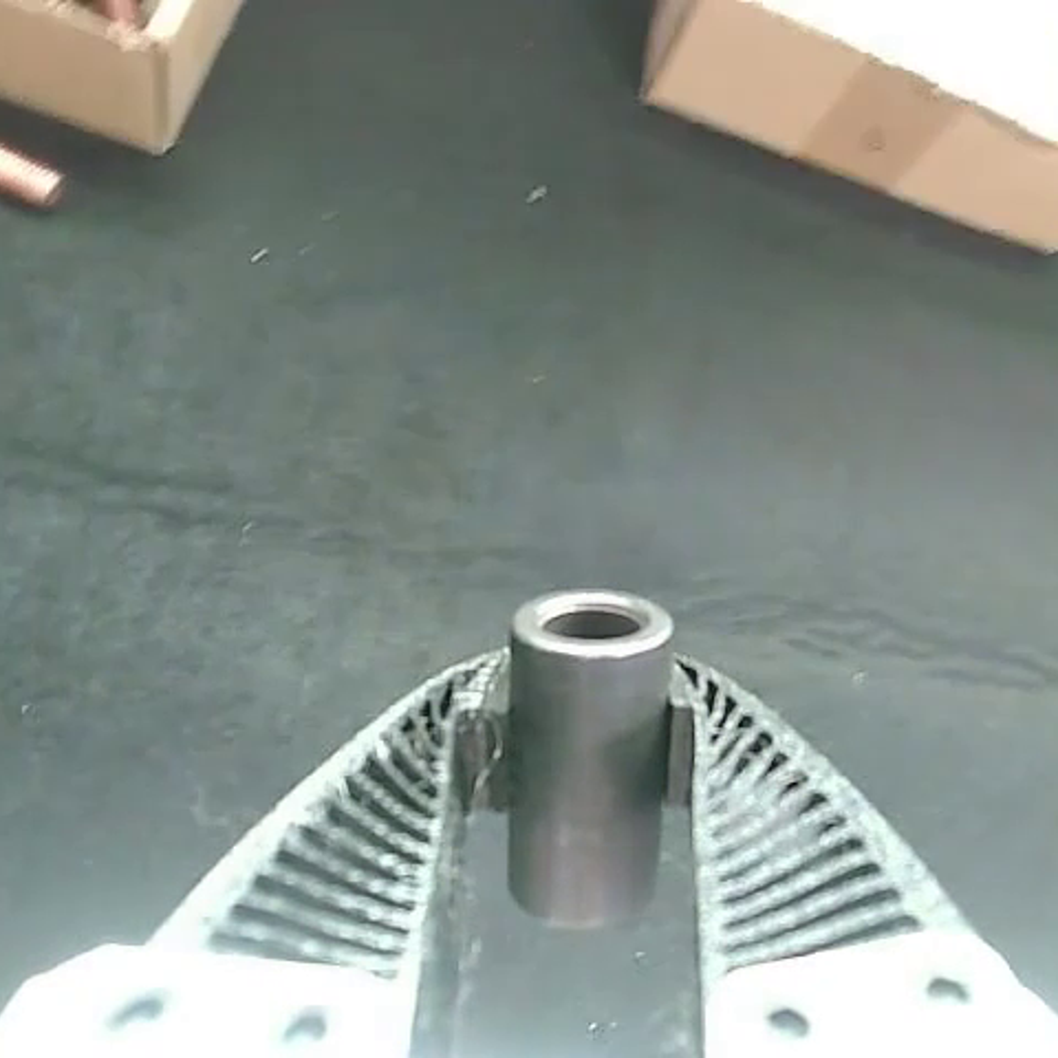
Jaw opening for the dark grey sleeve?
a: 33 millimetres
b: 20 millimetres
b: 20 millimetres

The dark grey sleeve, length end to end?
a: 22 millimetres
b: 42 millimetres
b: 42 millimetres

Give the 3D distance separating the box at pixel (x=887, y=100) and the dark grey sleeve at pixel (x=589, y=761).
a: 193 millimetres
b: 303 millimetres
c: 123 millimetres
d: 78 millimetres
b: 303 millimetres

